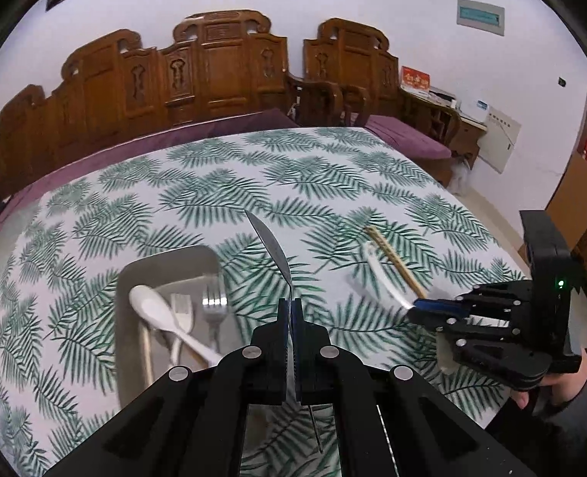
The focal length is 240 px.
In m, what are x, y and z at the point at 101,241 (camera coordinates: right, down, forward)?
(-0.327, 0.001, 0.305)

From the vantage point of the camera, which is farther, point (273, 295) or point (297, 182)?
point (297, 182)

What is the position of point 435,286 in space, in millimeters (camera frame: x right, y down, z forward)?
(202, 66, 286)

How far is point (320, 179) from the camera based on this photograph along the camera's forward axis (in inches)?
17.92

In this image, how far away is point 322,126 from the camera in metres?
0.849

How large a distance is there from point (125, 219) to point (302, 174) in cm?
35.5

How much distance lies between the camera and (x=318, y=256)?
31.4 centimetres

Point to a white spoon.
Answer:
[156, 308]

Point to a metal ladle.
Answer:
(269,247)

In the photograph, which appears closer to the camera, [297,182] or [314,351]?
[314,351]

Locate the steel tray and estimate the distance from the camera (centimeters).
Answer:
(168, 260), 23.7 centimeters

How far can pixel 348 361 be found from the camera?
0.239ft

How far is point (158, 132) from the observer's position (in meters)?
0.974

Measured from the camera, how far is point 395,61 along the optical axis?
46.40 inches

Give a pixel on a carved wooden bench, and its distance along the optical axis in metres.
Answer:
(214, 71), 0.950 metres

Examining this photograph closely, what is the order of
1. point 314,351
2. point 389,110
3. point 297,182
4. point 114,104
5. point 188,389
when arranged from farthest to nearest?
point 389,110
point 114,104
point 297,182
point 314,351
point 188,389

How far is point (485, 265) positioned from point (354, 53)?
1431 mm

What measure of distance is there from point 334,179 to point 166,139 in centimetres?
85.5

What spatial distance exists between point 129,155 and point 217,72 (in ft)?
2.014

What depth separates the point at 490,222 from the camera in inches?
50.52

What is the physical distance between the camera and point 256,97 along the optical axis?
3.601 ft
